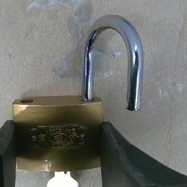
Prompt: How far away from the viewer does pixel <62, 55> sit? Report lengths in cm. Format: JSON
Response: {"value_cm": 14.2}

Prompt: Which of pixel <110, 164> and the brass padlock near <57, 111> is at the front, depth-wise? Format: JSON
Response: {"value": "pixel <110, 164>"}

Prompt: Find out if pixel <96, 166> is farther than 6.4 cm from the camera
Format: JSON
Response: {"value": true}

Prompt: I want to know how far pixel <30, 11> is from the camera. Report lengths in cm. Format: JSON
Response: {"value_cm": 13.4}

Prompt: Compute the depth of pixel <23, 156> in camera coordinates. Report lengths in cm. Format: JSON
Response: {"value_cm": 13.5}

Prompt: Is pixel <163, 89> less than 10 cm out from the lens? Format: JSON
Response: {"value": false}

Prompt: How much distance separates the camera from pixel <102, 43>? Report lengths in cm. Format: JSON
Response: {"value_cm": 14.2}

